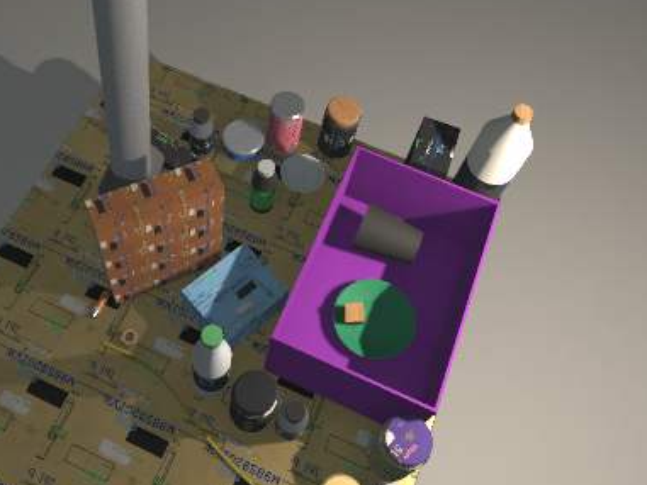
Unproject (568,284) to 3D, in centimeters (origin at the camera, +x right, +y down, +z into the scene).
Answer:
(68.4, 11.1, 214.6)

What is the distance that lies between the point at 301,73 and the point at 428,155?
115.6 cm

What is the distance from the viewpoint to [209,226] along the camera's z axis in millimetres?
1175

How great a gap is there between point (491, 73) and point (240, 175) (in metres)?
1.337

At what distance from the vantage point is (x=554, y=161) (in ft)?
7.634

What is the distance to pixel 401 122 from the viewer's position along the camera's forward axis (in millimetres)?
2313

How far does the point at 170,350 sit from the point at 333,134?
0.496 m

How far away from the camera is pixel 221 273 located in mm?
1240

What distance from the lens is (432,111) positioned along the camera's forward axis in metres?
2.350

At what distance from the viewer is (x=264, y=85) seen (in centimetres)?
230.4

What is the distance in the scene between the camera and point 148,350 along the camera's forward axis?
124.4 cm

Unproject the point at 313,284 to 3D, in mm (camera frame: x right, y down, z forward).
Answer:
(-19, 73, 1336)

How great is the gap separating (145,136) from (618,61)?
78.34 inches

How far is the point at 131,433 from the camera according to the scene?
1.184 meters

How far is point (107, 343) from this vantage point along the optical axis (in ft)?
4.043

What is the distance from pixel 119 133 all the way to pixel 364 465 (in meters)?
0.651

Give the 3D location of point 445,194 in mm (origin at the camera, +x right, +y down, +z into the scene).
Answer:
(212, -86, 1296)

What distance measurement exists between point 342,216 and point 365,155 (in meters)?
0.162
